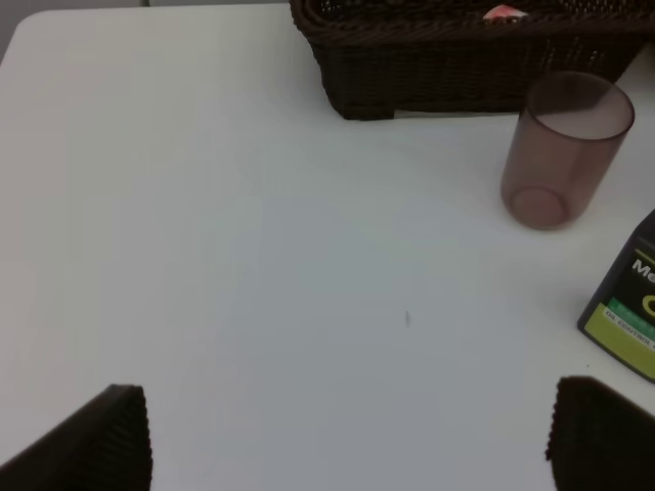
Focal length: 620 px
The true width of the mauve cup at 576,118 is 3 inches.
